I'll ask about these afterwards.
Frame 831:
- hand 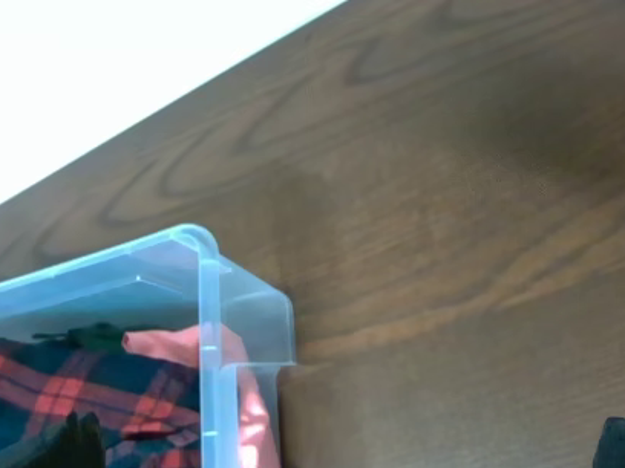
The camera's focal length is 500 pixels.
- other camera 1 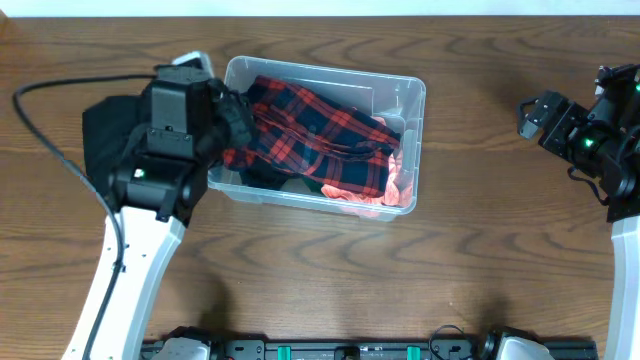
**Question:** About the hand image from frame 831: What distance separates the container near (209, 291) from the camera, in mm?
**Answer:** Depth: 325 mm.

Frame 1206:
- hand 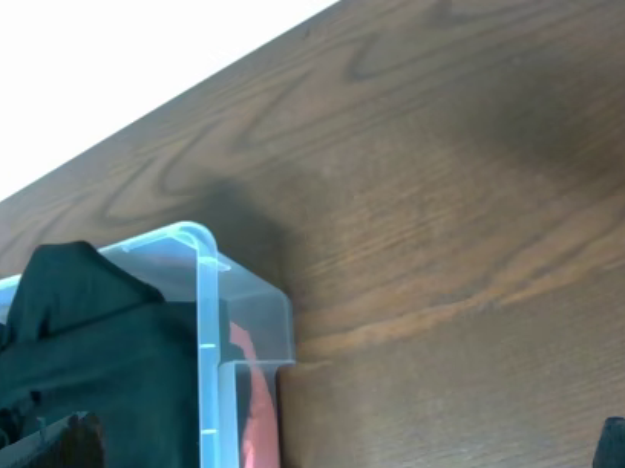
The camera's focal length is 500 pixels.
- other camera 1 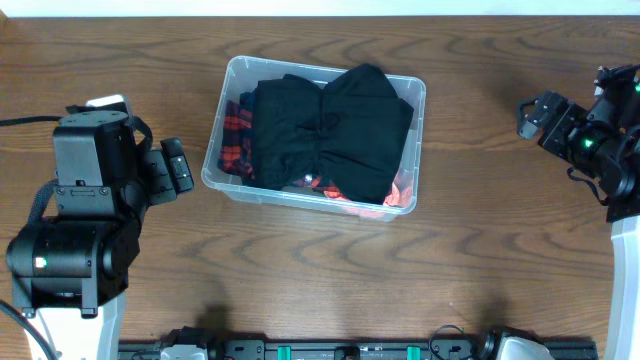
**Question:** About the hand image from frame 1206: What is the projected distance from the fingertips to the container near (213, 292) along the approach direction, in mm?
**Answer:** About 216 mm.

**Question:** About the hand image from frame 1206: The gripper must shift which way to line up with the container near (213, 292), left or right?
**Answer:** Should be left.

